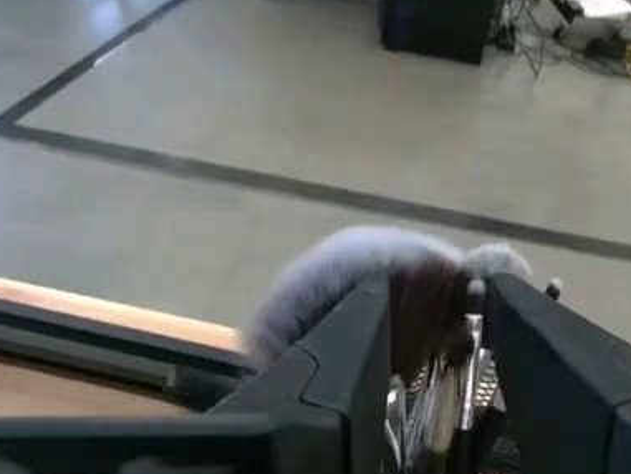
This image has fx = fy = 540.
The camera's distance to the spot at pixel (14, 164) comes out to 1.70 metres.
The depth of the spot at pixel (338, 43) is 2.35 metres.
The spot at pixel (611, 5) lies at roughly 2.47 metres from the camera.
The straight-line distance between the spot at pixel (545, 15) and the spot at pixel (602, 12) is 0.33 metres.
